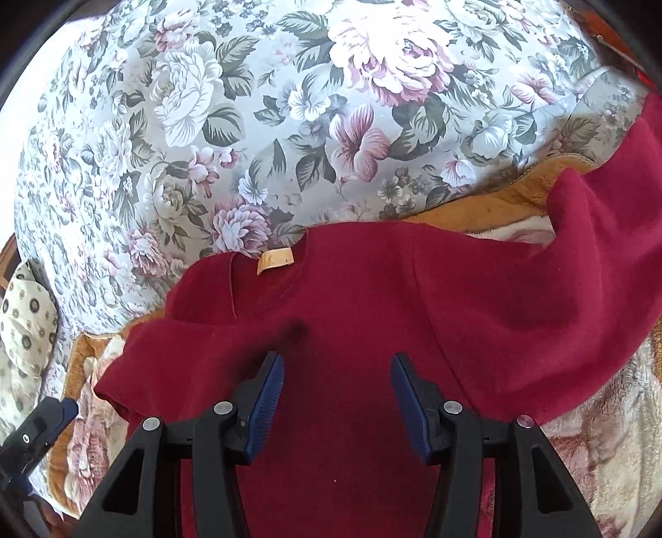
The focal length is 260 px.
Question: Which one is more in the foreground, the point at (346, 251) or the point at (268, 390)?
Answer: The point at (268, 390)

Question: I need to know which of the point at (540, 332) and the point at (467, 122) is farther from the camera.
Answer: The point at (467, 122)

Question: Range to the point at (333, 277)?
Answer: 21.0 cm

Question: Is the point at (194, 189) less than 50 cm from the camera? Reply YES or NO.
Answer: YES

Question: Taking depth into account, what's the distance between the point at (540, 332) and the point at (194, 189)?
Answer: 31.9 cm

